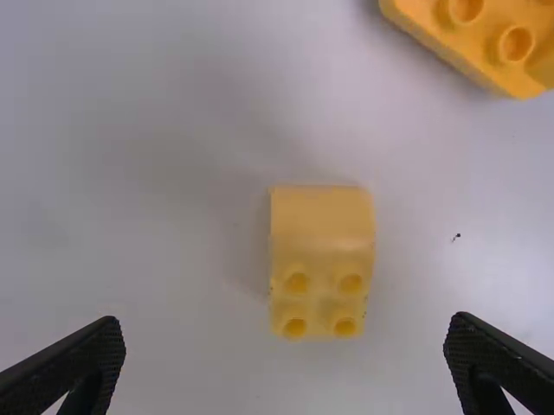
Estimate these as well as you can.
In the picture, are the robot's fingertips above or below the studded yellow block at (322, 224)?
Below

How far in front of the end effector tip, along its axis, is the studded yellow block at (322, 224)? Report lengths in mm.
Approximately 16 mm

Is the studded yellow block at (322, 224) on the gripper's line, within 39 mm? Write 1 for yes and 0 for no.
1

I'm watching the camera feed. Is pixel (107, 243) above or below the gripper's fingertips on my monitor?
Above

